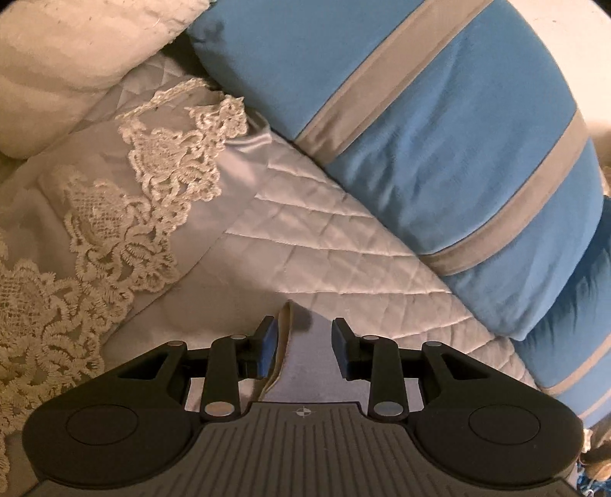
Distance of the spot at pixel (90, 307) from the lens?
Approximately 4.4in.
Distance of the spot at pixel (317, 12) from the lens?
Approximately 7.5in.
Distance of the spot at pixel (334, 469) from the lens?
Approximately 1.6in.
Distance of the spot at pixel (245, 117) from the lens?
Approximately 9.8in.
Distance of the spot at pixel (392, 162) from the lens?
Approximately 10.2in.
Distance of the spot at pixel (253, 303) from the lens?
Approximately 7.2in.
